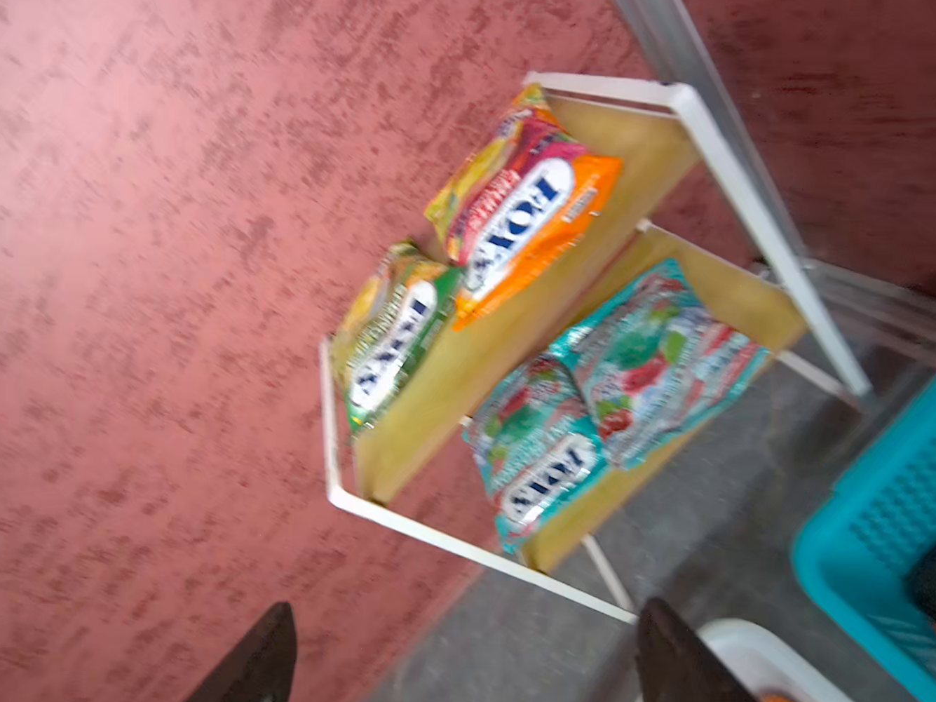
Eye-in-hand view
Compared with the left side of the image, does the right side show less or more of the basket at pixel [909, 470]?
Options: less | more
more
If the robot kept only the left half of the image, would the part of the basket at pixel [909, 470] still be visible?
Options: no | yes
no
